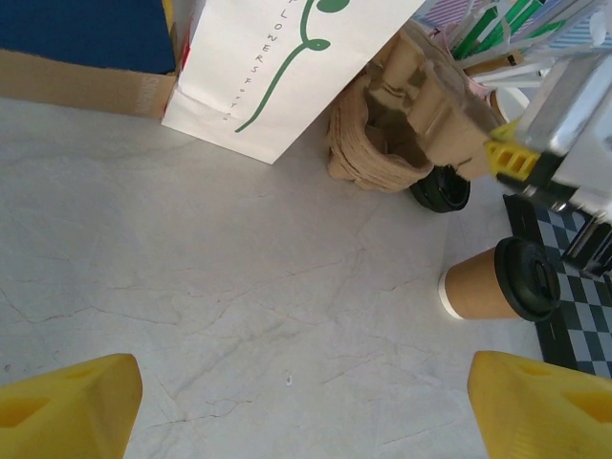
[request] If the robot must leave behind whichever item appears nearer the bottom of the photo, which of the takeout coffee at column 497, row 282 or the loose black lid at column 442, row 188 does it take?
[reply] The loose black lid.
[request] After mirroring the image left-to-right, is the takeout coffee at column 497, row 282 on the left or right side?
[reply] Left.
